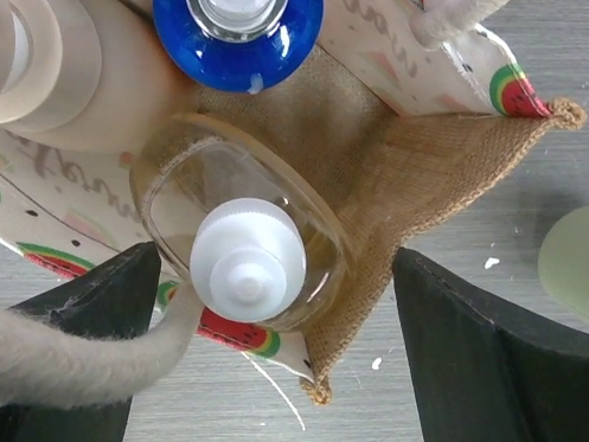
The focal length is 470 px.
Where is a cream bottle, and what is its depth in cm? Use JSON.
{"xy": [81, 59], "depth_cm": 13.2}
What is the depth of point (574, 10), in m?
0.287
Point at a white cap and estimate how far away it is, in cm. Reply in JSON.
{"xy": [247, 267], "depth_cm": 11.2}
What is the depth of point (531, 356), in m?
0.068
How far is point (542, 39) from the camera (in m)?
0.290
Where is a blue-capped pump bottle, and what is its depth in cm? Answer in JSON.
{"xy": [237, 6], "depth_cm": 10.7}
